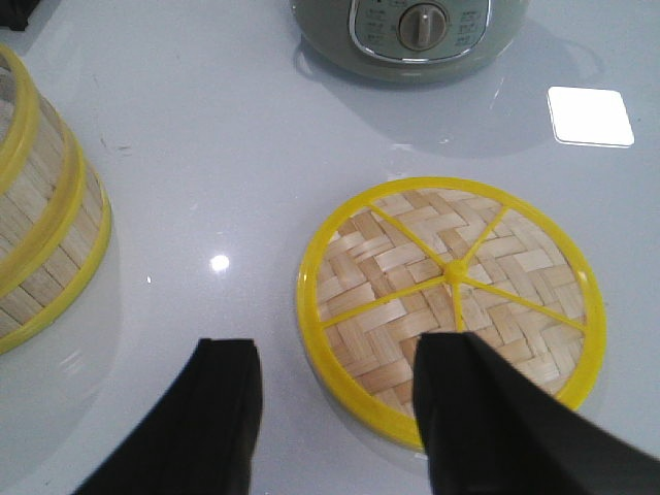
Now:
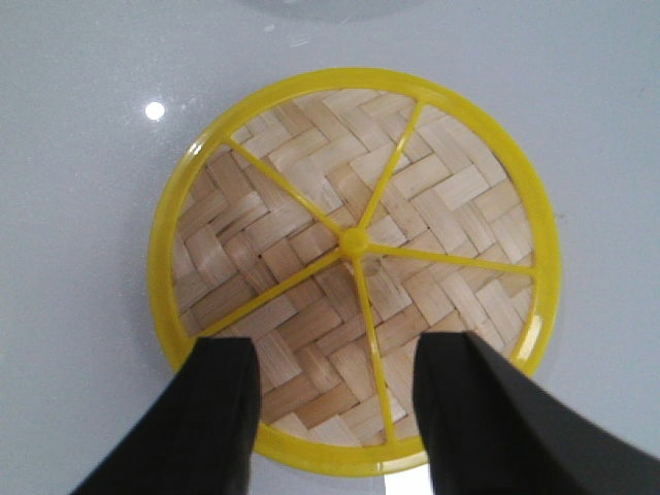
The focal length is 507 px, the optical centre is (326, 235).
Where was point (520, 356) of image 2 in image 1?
[573, 387]
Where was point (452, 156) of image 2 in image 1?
[527, 240]
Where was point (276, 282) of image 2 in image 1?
[394, 290]
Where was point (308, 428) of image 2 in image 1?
[401, 403]
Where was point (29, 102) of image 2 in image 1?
[235, 166]
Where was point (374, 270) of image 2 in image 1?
[466, 296]
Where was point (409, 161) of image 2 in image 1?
[497, 236]
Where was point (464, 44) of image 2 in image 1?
[536, 184]
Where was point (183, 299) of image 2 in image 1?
[322, 294]
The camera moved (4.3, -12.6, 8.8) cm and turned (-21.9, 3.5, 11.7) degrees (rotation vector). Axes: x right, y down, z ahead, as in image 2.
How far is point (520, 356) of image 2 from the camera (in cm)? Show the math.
Same point in image 1: (573, 387)
Lens distortion: small
Corrected for the turn = (573, 387) rotated by (21.9, -3.5, -11.7) degrees = (536, 141)
Parallax in y = 141 − 356 = -215 px
Pixels from centre = 141 − 235 = -94 px
Depth = (focal length × move down − pixels from centre × move ahead) / parallax = (507 × (-12.6) − (-94) × 8.8) / (-215) = (-6388.2 − (-827.2)) / (-215) = -5561 / (-215) = 25.9 cm
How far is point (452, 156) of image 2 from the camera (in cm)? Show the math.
Same point in image 1: (527, 240)
Lens distortion: small
Corrected for the turn = (527, 240) rotated by (21.9, -3.5, -11.7) degrees = (484, -2)
Parallax in y = -2 − 156 = -158 px
Pixels from centre = -2 − 235 = -237 px
Depth = (focal length × move down − pixels from centre × move ahead) / parallax = (507 × (-12.6) − (-237) × 8.8) / (-158) = (-6388.2 − (-2085.6)) / (-158) = -4302.6 / (-158) = 27.2 cm
